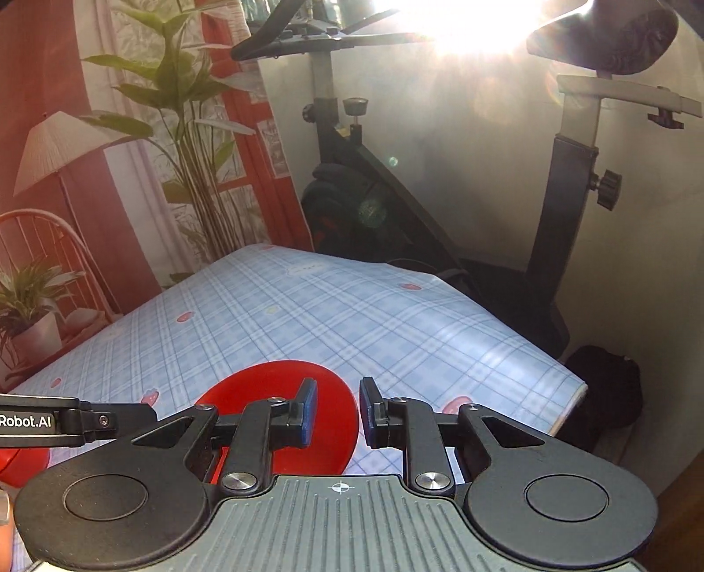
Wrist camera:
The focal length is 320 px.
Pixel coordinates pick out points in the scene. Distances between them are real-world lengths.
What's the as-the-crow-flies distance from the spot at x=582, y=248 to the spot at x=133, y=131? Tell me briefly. Roughly 38.0 inches.
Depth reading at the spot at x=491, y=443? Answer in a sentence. I'd say 2.6 inches.
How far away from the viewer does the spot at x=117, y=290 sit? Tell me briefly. 23.6 inches, roughly.
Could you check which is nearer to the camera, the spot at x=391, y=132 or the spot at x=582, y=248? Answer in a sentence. The spot at x=582, y=248 is closer.
